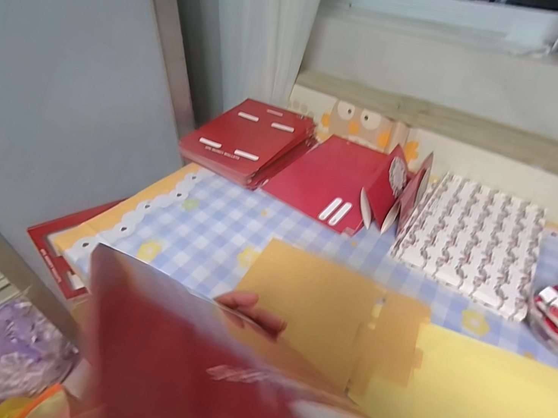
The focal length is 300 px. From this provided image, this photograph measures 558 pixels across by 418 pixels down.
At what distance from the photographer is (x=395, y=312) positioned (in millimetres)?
405

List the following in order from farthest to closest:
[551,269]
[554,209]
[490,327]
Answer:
[554,209] > [551,269] > [490,327]

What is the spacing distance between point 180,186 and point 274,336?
383 millimetres

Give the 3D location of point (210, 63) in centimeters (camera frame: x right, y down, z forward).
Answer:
(-19.8, -41.7, 86.7)

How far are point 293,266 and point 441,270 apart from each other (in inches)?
8.54

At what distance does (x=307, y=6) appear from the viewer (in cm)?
62.4

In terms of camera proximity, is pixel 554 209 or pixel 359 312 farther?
pixel 554 209

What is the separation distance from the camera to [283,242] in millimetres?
491

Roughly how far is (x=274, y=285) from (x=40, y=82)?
27.48 inches

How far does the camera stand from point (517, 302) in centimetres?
40.0

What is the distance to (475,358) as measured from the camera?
0.365 metres

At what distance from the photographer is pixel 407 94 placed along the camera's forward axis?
0.666 meters

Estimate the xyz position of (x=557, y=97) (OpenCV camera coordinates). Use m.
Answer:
(0.513, -0.205, 0.557)

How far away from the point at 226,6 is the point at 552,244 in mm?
828

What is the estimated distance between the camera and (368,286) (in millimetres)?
436

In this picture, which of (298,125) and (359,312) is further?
(298,125)

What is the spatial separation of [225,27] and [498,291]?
0.782 m

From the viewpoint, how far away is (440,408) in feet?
1.067

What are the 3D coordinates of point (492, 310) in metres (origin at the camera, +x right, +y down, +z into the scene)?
(0.292, 0.139, 0.414)

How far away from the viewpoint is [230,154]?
24.10 inches

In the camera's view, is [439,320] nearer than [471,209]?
Yes

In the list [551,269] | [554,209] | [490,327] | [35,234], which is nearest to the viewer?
[490,327]

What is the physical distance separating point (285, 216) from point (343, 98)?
1.105ft
